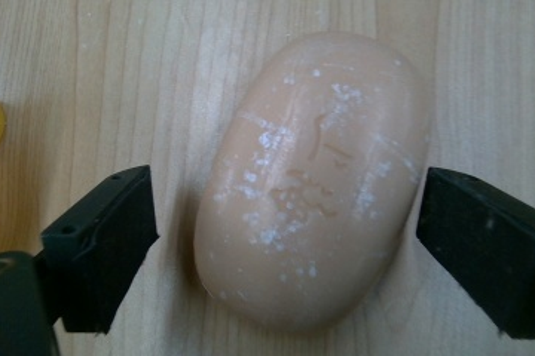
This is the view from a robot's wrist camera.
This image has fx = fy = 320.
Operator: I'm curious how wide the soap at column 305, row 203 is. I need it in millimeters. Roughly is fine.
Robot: About 56 mm
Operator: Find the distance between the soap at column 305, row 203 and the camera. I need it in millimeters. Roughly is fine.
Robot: About 85 mm
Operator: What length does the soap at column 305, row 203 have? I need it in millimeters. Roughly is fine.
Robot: About 89 mm
